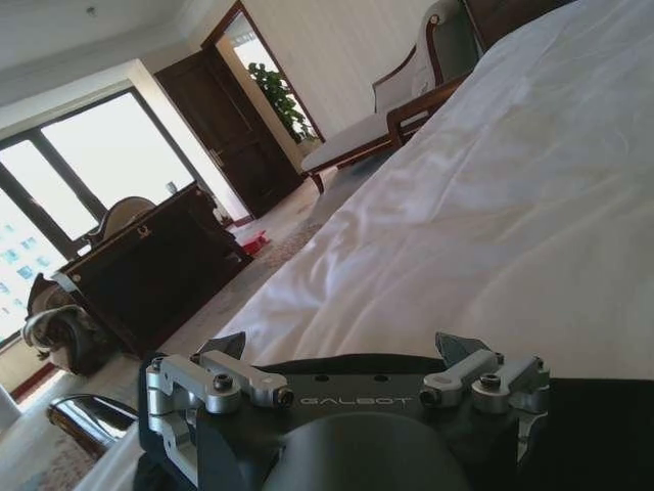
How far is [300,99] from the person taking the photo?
4.395 m

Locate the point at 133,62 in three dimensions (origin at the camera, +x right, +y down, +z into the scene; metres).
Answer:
(-2.047, -2.014, 4.304)

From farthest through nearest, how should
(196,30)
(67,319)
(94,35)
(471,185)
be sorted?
(196,30) → (94,35) → (67,319) → (471,185)

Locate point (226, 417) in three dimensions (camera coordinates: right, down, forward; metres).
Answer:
(-0.028, 0.049, 0.115)

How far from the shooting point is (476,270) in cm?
31.5

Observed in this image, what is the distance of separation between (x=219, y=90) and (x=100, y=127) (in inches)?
57.75

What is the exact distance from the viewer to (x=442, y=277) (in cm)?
32.9

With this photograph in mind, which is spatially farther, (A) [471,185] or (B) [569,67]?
(B) [569,67]

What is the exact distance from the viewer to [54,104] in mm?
4097

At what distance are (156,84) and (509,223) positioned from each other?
4.836m

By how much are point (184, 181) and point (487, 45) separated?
154.20 inches

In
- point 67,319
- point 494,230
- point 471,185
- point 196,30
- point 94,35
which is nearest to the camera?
point 494,230

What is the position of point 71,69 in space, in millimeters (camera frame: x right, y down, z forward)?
(-2457, -1758, 3881)

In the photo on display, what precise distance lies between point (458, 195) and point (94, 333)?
3454mm

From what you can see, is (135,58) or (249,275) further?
(135,58)

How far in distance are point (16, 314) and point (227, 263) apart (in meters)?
2.495

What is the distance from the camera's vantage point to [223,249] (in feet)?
11.248

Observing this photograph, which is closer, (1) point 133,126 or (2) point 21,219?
(2) point 21,219

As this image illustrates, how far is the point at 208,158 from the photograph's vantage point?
4663 millimetres

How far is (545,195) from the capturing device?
0.365 metres

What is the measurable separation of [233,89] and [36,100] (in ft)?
6.661

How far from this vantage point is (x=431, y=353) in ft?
0.885

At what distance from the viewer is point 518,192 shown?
0.391 metres
